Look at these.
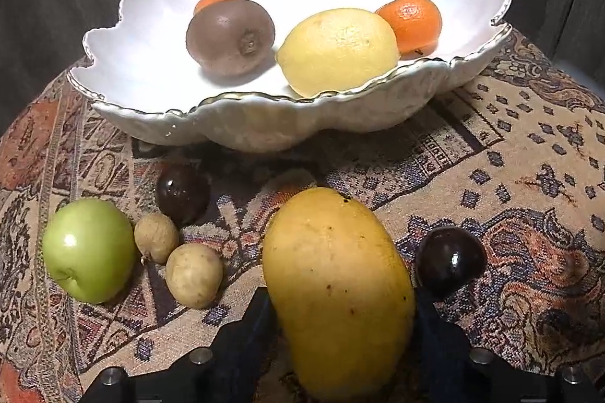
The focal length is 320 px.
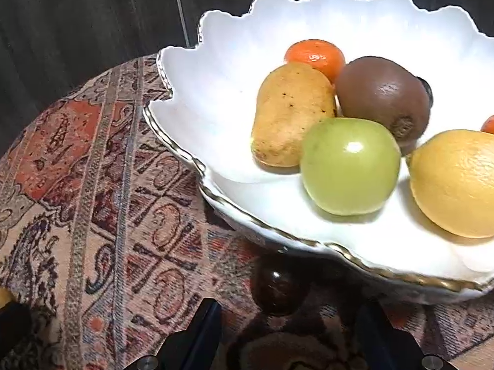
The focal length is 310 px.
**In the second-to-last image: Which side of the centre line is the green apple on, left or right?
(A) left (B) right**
(A)

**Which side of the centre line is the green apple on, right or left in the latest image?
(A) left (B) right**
(B)

